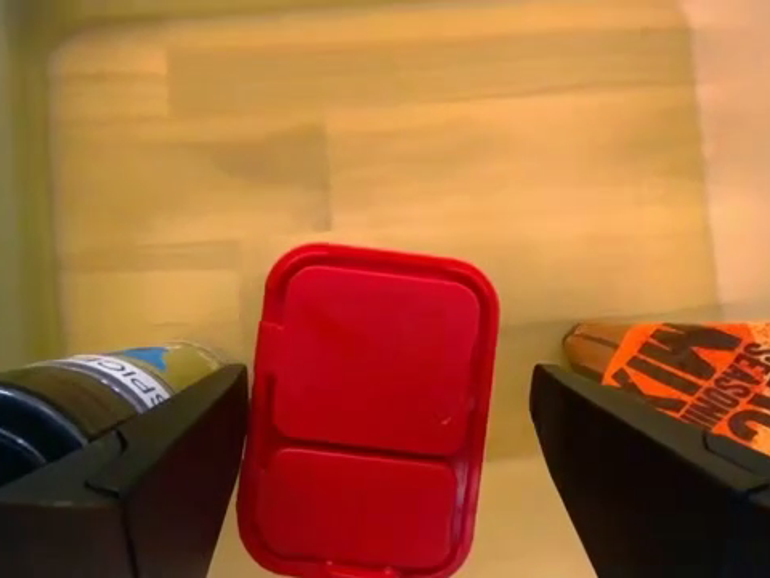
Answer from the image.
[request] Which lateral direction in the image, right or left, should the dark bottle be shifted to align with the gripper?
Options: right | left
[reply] right
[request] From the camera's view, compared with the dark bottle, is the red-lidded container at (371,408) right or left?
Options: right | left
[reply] right
